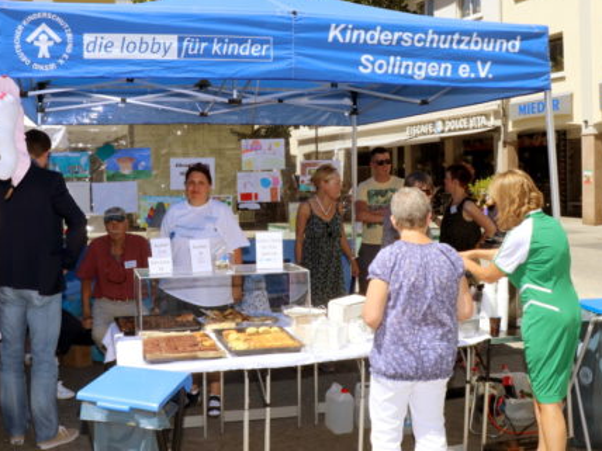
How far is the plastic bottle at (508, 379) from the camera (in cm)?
391.4
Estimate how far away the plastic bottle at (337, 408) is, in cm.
405.1
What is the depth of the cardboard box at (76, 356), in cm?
541.8
